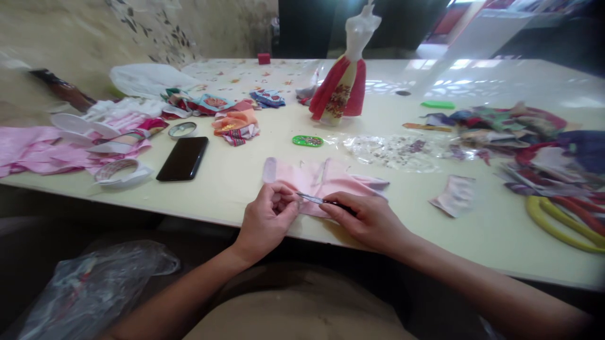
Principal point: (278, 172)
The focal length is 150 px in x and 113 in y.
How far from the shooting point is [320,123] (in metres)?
0.433

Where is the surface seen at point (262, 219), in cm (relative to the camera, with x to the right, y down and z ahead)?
(-2.1, 7.9, 18.8)

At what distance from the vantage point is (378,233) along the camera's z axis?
17.0 cm

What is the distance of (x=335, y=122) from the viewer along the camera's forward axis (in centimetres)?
41.0

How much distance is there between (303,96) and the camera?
521mm

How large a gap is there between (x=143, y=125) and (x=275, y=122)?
371mm

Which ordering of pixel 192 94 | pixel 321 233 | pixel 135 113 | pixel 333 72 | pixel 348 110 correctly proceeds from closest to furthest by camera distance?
pixel 321 233 < pixel 333 72 < pixel 348 110 < pixel 135 113 < pixel 192 94

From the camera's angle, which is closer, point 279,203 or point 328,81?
point 279,203

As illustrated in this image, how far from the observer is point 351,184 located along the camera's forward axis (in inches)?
10.91

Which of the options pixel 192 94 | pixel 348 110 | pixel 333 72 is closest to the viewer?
pixel 333 72

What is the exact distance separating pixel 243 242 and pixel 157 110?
1.942ft

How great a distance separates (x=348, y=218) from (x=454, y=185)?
26.5 centimetres

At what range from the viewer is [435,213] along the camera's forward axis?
251 millimetres

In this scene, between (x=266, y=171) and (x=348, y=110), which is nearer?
(x=266, y=171)

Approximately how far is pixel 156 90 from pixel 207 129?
38.8cm

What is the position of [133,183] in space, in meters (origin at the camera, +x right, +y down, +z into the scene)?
(-0.301, 0.027, 0.303)

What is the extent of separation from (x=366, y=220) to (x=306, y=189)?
121 millimetres

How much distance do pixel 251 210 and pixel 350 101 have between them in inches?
16.71

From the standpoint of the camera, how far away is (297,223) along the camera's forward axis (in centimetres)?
24.5

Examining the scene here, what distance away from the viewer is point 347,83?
0.323 meters

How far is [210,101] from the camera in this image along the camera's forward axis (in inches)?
19.13

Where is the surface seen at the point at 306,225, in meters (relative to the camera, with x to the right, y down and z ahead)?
(0.044, 0.114, 0.241)

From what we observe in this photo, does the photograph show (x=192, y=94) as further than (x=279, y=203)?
Yes
